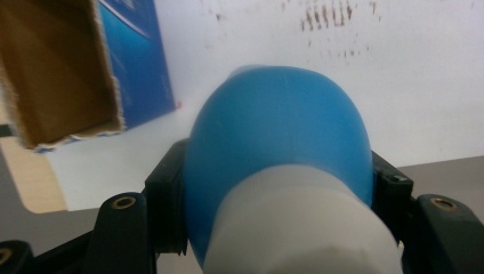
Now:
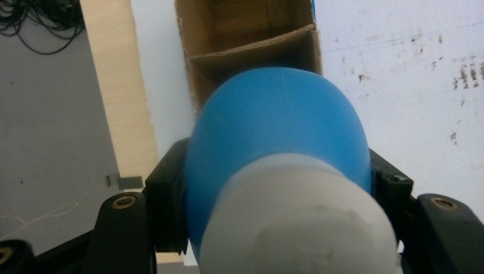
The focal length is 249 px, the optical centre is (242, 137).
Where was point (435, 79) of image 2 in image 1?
[285, 20]
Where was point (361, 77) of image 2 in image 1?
[218, 16]
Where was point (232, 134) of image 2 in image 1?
moved
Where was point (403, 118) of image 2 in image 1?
[259, 58]
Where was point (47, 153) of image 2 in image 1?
out of view
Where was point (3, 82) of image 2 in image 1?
out of view
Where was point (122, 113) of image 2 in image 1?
out of view
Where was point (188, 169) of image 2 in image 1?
on the gripper
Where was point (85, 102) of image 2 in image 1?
out of view
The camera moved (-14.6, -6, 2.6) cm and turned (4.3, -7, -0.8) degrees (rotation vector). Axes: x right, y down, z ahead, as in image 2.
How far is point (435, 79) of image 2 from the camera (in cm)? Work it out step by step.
In image 1: (285, 20)
Lens distortion: small
Corrected for the turn = (285, 20) rotated by (-4.3, 7, 0.8) degrees = (317, 40)
Parallax in x = 317 - 435 = -118 px
Pixels from centre = 317 - 242 = 75 px
Depth = (focal length × move right - pixels from centre × move ahead) / parallax = (249 × (-14.6) - 75 × 2.6) / (-118) = (-3635.4 - 195) / (-118) = -3830.4 / (-118) = 32.5 cm
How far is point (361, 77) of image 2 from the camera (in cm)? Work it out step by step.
In image 1: (218, 16)
Lens distortion: small
Corrected for the turn = (218, 16) rotated by (-4.3, 7, 0.8) degrees = (250, 39)
Parallax in x = 250 - 361 = -111 px
Pixels from centre = 250 - 242 = 8 px
Depth = (focal length × move right - pixels from centre × move ahead) / parallax = (249 × (-14.6) - 8 × 2.6) / (-111) = (-3635.4 - 20.8) / (-111) = -3656.2 / (-111) = 32.9 cm
